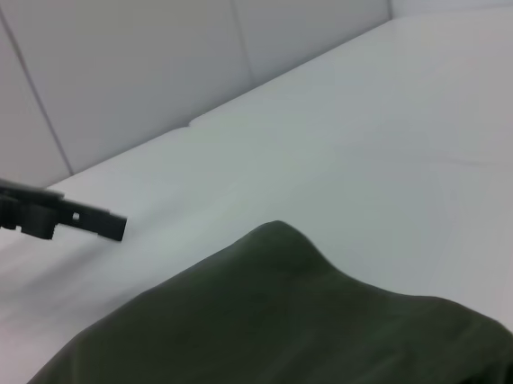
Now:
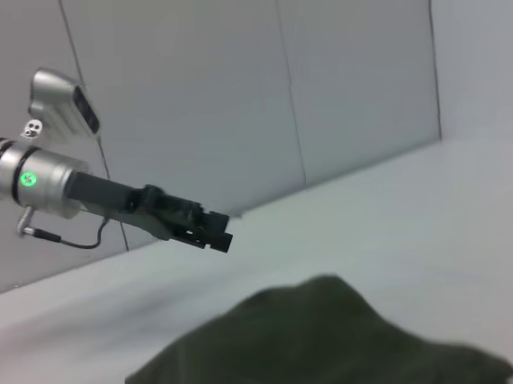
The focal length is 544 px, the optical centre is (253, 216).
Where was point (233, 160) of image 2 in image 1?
[172, 66]
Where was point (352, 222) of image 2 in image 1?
[300, 118]
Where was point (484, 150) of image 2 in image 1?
[433, 26]
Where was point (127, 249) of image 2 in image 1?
[70, 173]
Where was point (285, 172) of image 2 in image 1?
[230, 73]
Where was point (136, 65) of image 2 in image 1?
out of view
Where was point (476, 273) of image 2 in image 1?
[421, 154]
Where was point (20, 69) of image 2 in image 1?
out of view
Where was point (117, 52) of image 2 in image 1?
out of view
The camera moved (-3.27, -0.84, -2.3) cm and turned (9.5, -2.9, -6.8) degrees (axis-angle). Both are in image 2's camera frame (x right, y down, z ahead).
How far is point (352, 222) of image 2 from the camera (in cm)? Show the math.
In image 1: (300, 118)
Lens distortion: small
With the camera's turn undone = (300, 118) rotated by (-9.5, 2.9, 6.8) degrees = (333, 217)
Disparity in x = 333 - 352 = -19 px
Pixels from centre = 333 - 253 = 80 px
Depth = (focal length * move right - pixels from centre * move ahead) / disparity = (544 * (-3.27) - 80 * (-2.3)) / (-19) = (-1778.88 - (-184)) / (-19) = -1594.88 / (-19) = 83.9 cm
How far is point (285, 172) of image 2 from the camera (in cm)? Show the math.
In image 1: (230, 73)
Lens distortion: small
With the camera's turn undone = (230, 73) rotated by (-9.5, 2.9, 6.8) degrees = (269, 166)
Disparity in x = 269 - 285 = -16 px
Pixels from centre = 269 - 253 = 16 px
Depth = (focal length * move right - pixels from centre * move ahead) / disparity = (544 * (-3.27) - 16 * (-2.3)) / (-16) = (-1778.88 - (-36.8)) / (-16) = -1742.08 / (-16) = 108.9 cm
